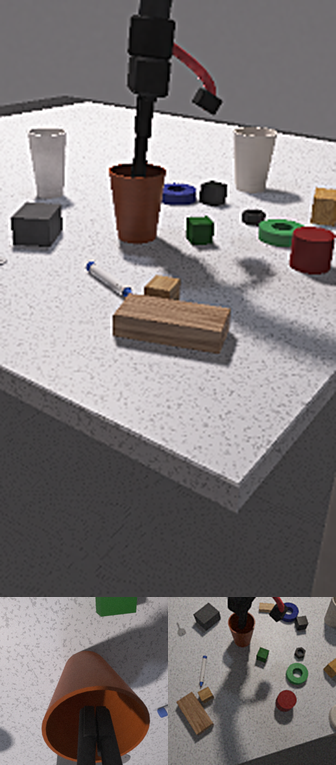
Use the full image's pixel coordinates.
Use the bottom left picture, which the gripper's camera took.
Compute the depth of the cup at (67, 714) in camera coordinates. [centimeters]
16.1

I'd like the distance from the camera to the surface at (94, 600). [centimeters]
16.0

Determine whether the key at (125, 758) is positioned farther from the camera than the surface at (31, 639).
Yes

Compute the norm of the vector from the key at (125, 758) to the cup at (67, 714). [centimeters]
20.9

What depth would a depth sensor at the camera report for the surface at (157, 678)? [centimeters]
21.4

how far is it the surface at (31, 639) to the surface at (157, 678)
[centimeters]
17.4

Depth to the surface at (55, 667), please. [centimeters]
19.5

